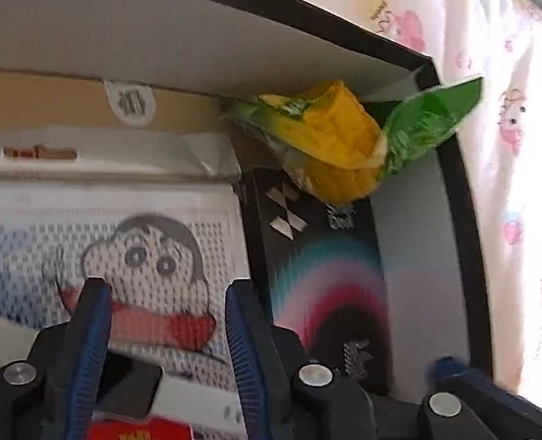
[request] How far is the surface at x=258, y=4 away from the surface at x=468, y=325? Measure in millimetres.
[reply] Approximately 212mm.
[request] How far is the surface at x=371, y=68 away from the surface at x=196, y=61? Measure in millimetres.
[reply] Approximately 99mm.
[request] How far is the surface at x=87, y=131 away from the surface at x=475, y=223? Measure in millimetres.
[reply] Approximately 215mm.
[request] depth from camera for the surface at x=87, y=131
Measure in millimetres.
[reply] It's 165mm away.
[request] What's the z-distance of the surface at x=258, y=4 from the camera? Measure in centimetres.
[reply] Roughly 15.7cm from the viewpoint.
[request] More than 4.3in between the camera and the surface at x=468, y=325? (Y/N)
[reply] Y.
